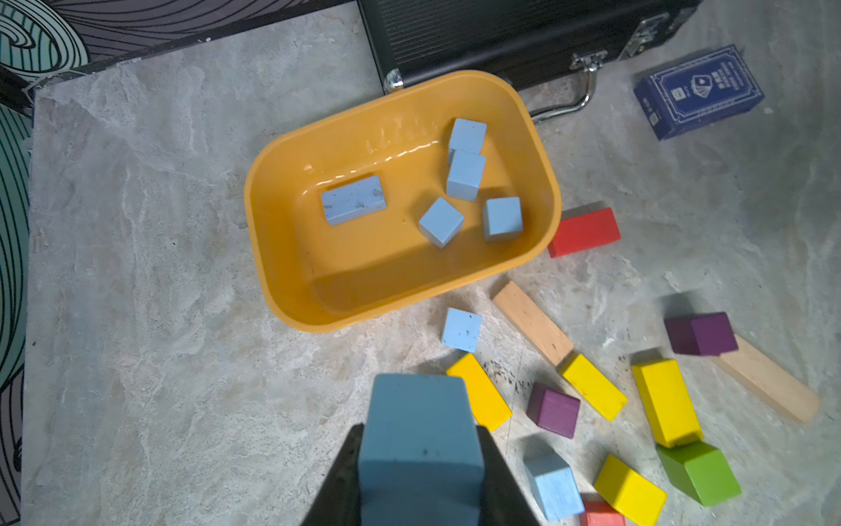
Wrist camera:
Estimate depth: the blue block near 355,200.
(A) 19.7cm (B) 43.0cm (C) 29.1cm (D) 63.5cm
(C) 29.1cm
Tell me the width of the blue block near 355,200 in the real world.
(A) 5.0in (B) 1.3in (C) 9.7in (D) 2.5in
(B) 1.3in
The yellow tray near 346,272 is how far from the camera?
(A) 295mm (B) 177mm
(A) 295mm
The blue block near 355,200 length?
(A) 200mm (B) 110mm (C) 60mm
(C) 60mm
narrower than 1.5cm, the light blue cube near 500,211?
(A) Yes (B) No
(B) No
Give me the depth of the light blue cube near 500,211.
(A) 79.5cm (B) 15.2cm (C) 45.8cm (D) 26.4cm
(D) 26.4cm
